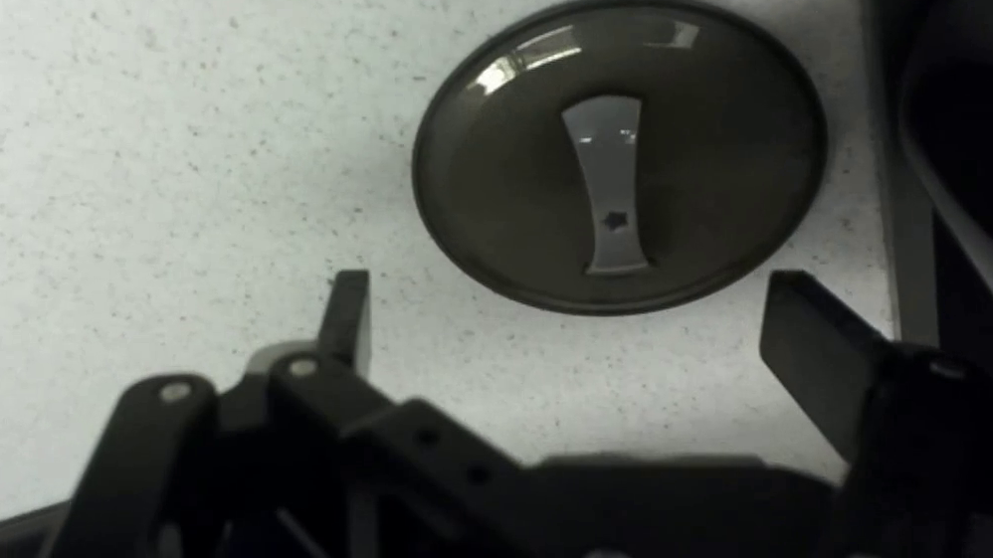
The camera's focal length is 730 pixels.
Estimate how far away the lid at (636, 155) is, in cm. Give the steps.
Physical size ≈ 11.0 cm
Opposite edges: (415, 155), (825, 155)
Apparent size = 825 − 415 = 410 px
Distance = focal length × physical size ÷ apparent size = 730 × 11.0 ÷ 410 = 19.6 cm
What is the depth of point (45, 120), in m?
0.220
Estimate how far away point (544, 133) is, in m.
0.197
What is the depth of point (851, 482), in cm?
8.2
